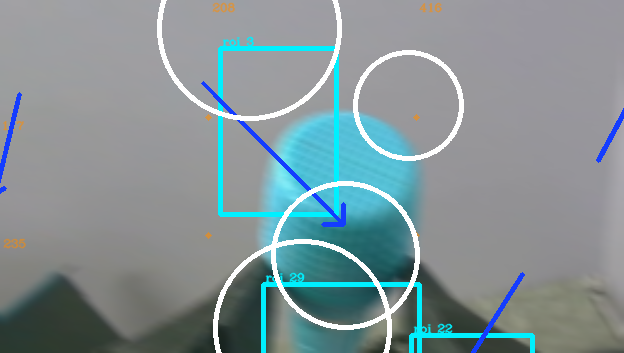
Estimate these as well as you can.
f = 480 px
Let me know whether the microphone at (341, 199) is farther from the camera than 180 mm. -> No
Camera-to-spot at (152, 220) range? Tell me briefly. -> About 716 mm from the camera.
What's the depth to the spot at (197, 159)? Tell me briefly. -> Approximately 660 mm.
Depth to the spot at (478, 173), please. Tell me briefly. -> The camera is 652 mm from the spot at (478, 173).
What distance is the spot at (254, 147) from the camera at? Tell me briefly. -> Looks like 647 mm.
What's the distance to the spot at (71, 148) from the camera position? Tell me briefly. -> The spot at (71, 148) sits about 660 mm away.
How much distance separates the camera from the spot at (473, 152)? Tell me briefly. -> Somewhere near 634 mm.
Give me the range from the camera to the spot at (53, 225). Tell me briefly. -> The depth is 728 mm.
